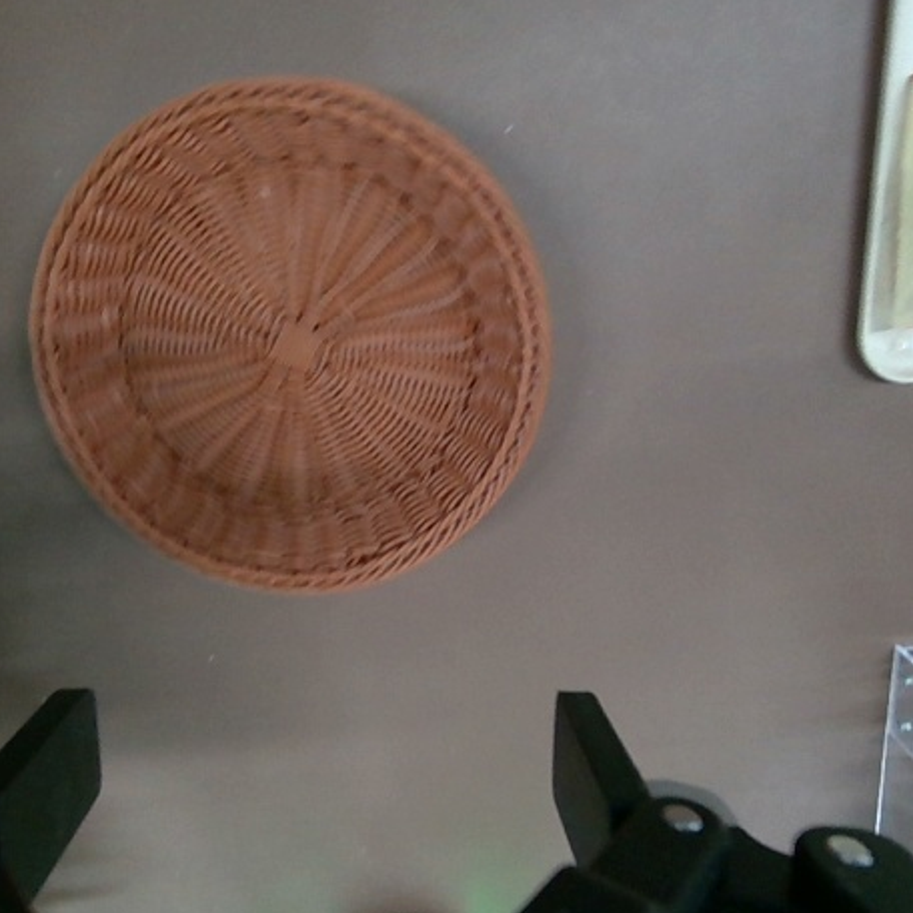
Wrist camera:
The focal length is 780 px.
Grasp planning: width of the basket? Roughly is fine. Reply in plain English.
For the basket, the width is 29 cm.
